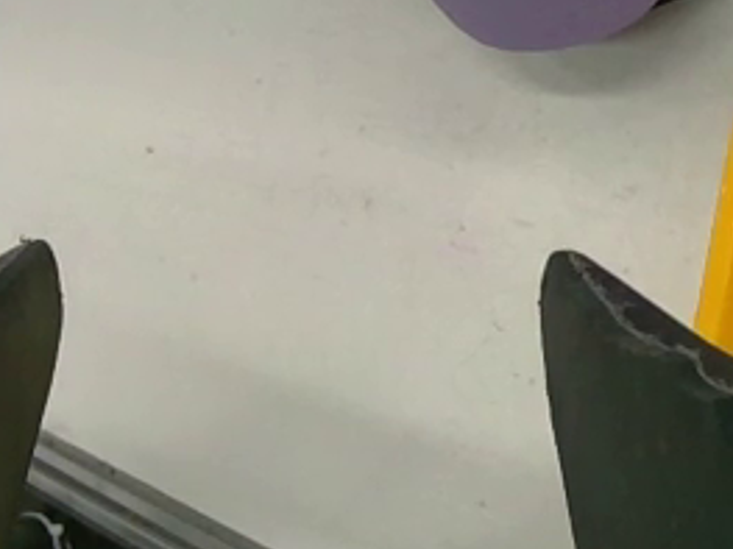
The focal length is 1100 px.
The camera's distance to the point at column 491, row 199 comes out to 57.6 cm.
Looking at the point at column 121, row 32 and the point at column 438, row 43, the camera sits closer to the point at column 438, row 43.
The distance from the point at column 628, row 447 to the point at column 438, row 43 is 52.2 cm.
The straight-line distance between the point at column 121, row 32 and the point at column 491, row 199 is 35.3 cm.
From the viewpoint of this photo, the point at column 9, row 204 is 84.6 cm away.
